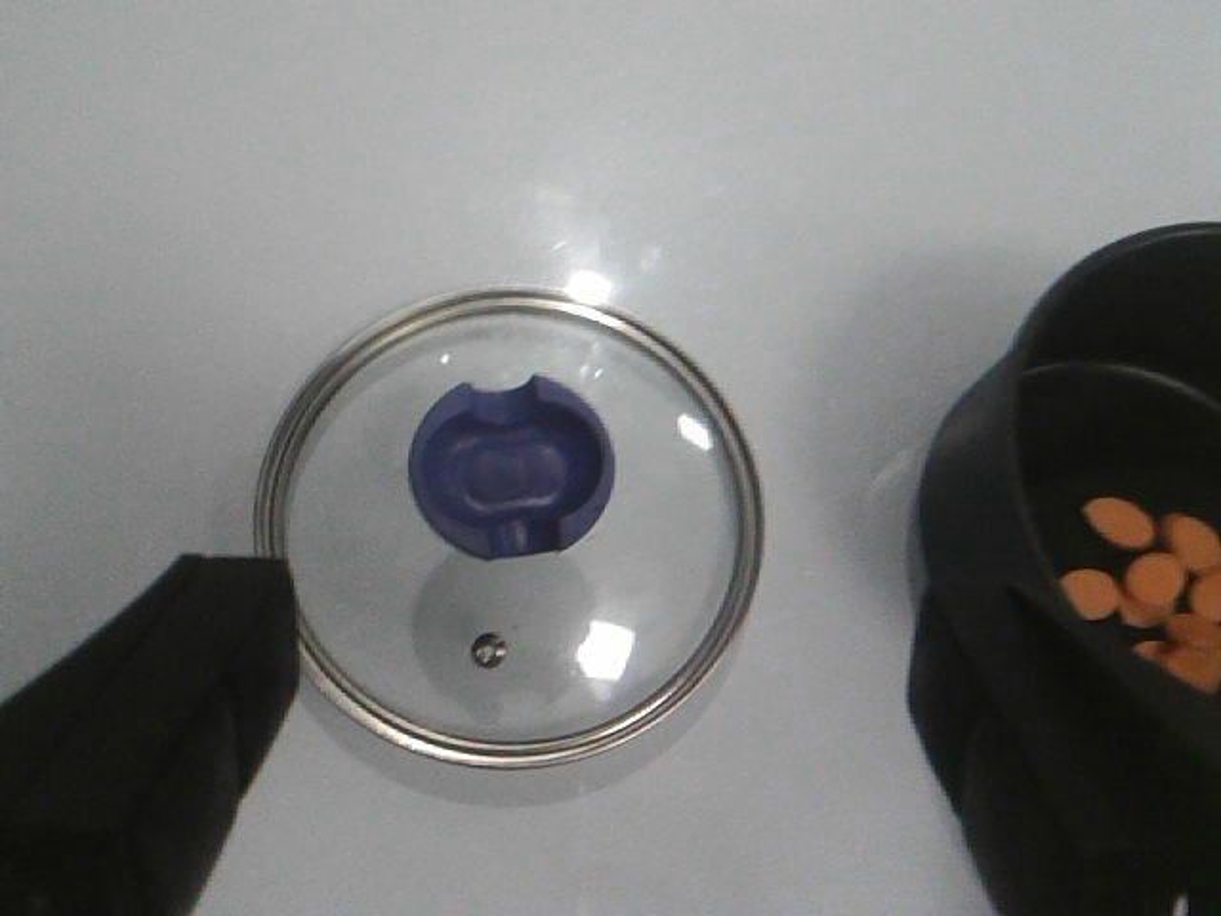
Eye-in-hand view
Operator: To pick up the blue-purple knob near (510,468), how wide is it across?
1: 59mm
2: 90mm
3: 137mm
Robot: 1
